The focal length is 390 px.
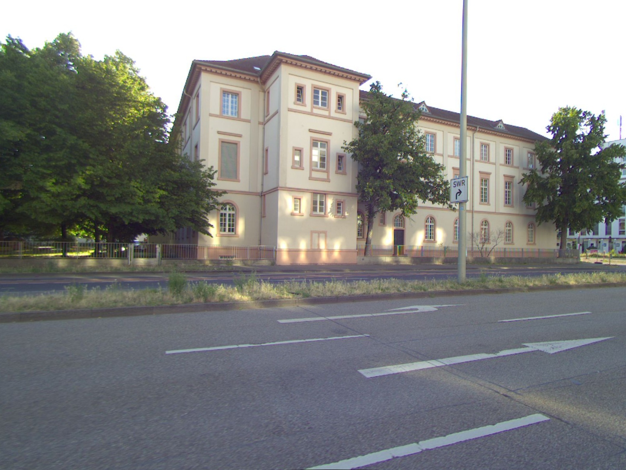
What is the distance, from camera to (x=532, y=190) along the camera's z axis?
36.8 metres

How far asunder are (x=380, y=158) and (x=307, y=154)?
4.81m

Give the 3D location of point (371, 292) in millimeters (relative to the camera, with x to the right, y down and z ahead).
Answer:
(1484, 1388, 9634)

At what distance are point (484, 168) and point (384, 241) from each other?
1429cm

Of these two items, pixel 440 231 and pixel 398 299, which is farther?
pixel 440 231

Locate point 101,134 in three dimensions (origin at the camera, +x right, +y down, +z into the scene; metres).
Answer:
(-10.80, -4.96, 20.41)

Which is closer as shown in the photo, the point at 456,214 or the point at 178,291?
the point at 178,291

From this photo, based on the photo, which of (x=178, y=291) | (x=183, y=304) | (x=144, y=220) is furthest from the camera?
(x=144, y=220)

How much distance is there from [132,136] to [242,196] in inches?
336

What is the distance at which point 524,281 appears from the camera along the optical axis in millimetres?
12359

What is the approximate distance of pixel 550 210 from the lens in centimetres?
3717

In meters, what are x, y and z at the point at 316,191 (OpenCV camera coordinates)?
(0.26, -2.81, 26.04)

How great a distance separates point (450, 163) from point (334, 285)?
99.8ft

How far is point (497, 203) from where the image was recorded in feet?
128

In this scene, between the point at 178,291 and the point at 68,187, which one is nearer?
the point at 178,291

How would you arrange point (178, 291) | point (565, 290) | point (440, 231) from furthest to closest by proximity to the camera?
point (440, 231), point (565, 290), point (178, 291)

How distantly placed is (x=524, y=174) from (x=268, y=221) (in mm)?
27365

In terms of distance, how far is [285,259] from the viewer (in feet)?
81.7

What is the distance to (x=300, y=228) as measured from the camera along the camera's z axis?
25363mm

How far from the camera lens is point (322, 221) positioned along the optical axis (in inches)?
1024

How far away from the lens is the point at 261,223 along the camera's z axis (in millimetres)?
27455

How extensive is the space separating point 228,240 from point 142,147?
8763 mm

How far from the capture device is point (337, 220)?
26.5 m
